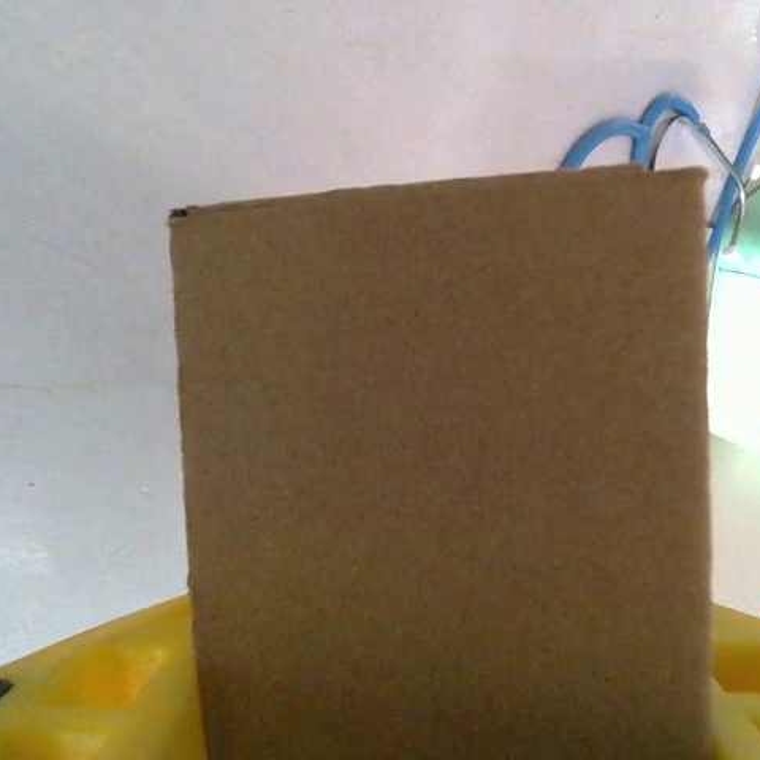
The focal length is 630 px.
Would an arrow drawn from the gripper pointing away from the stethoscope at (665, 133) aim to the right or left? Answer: left
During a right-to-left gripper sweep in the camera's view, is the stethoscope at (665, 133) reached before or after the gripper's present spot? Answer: before
